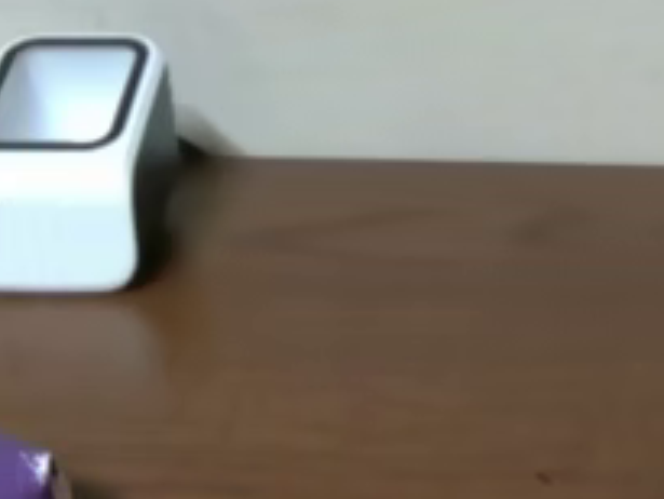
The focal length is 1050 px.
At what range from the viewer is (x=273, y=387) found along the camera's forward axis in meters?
0.430

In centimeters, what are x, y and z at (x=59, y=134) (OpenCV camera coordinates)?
(-12.2, -5.2, 50.9)

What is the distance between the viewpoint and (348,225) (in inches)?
21.94

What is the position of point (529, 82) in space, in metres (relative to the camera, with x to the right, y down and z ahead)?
(0.113, -0.094, 0.594)

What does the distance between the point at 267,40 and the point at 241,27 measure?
0.052 ft

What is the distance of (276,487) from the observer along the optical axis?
14.73 inches

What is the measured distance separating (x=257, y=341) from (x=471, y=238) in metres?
0.134

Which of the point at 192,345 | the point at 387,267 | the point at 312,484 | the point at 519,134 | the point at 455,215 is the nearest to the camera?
the point at 312,484

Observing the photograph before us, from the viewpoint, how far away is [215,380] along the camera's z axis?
436 mm

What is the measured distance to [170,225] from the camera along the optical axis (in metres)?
0.570

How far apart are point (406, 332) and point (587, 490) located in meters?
0.126

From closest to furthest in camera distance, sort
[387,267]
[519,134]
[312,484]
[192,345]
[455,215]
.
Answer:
[312,484] < [192,345] < [387,267] < [455,215] < [519,134]

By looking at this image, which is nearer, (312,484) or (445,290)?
(312,484)

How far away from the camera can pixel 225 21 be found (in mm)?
608

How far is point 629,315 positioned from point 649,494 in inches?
4.73

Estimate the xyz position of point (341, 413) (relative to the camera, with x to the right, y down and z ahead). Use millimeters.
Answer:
(5, 64, 411)

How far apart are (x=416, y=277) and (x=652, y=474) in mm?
173

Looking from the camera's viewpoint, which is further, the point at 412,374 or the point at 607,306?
the point at 607,306

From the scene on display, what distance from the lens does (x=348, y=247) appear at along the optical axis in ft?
1.754

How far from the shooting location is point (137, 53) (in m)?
0.537

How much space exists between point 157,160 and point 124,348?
4.08 inches

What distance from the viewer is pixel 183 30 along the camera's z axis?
61.6 cm

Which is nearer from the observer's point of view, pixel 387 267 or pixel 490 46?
pixel 387 267
